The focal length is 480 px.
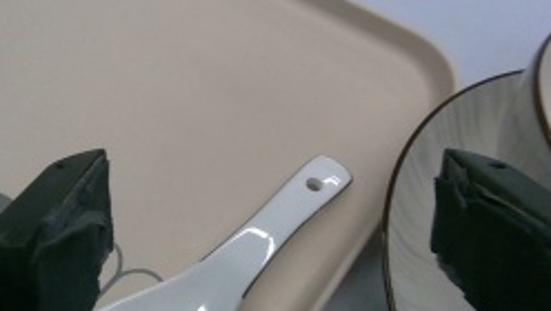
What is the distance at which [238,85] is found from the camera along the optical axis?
0.22 m

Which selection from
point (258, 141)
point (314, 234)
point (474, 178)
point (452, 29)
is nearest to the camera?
point (474, 178)

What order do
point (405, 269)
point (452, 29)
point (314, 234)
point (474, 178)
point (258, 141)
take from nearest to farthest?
point (474, 178), point (405, 269), point (314, 234), point (258, 141), point (452, 29)

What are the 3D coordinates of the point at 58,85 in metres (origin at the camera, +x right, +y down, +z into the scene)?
(-0.099, -0.032, 0.212)

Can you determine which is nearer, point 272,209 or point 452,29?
point 272,209

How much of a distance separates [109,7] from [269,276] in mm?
161

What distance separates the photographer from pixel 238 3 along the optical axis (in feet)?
0.82

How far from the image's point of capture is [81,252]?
8.2 centimetres

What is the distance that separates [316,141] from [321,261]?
0.05 metres

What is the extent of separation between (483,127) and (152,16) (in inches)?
6.35

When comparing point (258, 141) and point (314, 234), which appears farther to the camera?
point (258, 141)

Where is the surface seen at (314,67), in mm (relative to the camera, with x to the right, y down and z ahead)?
(18, -41, 229)

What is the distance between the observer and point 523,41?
256 mm

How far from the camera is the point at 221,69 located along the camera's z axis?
0.735 feet

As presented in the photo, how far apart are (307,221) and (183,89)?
0.08 metres

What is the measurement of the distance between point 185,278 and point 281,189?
0.162 ft

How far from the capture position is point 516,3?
0.895ft

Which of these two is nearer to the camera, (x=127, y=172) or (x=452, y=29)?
(x=127, y=172)

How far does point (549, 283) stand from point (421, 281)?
9.6 centimetres

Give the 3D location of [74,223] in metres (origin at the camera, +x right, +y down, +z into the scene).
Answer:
(-0.035, 0.012, 0.080)

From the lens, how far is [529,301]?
0.08m

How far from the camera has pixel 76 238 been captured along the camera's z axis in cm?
8.0

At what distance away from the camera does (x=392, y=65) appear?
0.23 meters
